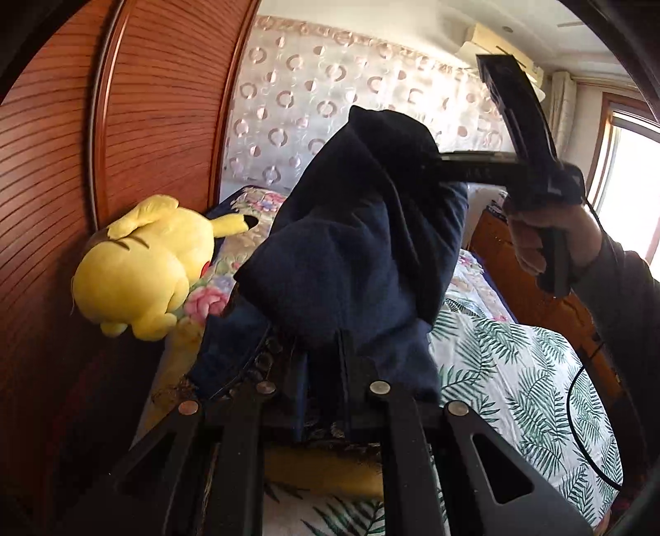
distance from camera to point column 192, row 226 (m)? approximately 0.52 m
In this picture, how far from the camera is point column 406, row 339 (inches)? approximately 6 in
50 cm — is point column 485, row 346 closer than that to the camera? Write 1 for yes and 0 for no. 1
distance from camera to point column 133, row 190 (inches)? approximately 19 in
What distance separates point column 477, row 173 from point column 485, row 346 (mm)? approximately 284 mm
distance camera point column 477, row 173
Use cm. approximately 14 cm
